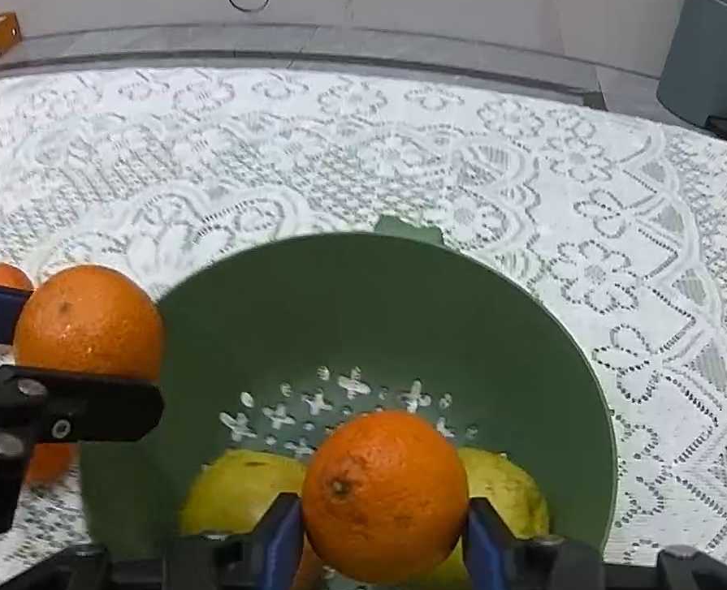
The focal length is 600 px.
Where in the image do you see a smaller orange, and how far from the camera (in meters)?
[384,497], 0.124 meters

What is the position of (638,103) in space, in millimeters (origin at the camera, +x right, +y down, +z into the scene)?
(719, -527, 1450)

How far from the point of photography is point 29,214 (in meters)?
0.425

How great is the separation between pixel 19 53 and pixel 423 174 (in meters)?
1.919

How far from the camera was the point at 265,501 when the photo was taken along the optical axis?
0.208m

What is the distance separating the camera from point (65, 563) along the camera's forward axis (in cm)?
8.1

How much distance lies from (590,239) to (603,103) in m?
1.207

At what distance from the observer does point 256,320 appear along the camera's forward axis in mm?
283

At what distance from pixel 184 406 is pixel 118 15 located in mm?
1874

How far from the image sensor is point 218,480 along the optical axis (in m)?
0.220

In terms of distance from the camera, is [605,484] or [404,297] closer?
[605,484]

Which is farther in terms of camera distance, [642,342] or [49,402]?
[642,342]

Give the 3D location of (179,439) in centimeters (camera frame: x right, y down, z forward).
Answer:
(-8.4, 6.4, 26.3)

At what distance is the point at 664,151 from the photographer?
499 millimetres

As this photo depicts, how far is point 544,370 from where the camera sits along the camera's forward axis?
0.245 meters

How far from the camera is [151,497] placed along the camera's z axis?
23.2 centimetres

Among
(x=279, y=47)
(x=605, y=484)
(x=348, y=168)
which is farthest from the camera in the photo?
(x=279, y=47)

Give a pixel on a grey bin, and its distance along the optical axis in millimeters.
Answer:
(720, 40), 1219 millimeters

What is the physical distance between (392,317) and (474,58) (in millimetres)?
1457
